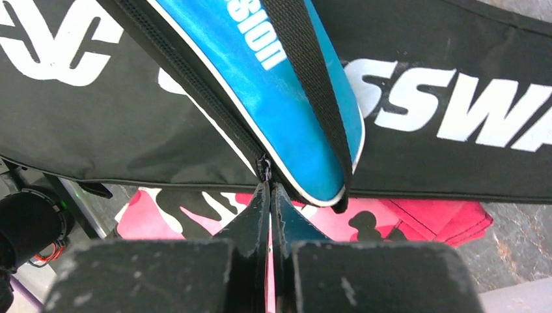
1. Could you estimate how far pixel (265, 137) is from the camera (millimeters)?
About 139mm
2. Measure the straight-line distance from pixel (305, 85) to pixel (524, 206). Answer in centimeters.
About 26.5cm
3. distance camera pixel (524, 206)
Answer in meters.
About 0.262m
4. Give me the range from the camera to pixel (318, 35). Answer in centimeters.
About 14.8cm
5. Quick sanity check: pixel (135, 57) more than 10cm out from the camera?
Yes
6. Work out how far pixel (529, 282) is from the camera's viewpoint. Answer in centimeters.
About 28.8cm
